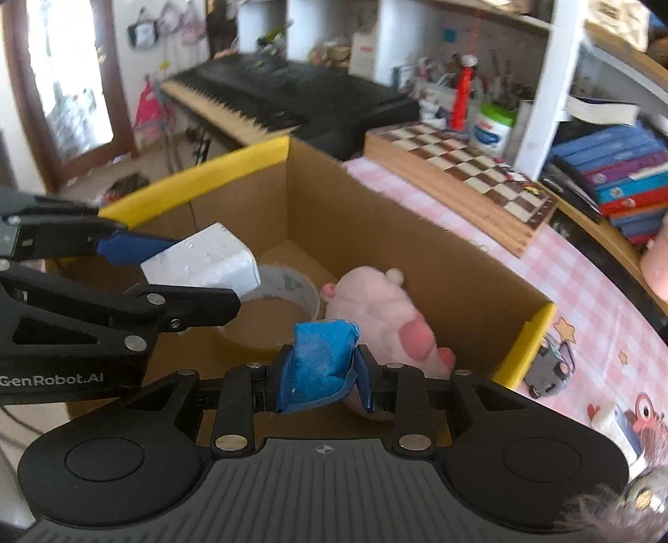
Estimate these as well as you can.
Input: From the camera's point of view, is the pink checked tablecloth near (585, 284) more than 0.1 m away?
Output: Yes.
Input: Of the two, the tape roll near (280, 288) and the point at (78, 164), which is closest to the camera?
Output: The tape roll near (280, 288).
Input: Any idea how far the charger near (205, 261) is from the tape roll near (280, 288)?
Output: 0.118 m.
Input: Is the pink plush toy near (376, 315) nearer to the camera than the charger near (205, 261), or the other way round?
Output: The charger.
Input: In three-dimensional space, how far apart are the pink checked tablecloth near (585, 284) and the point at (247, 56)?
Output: 1.146 m.
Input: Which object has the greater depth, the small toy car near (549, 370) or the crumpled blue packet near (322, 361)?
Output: The small toy car.
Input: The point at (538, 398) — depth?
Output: 0.210 m.
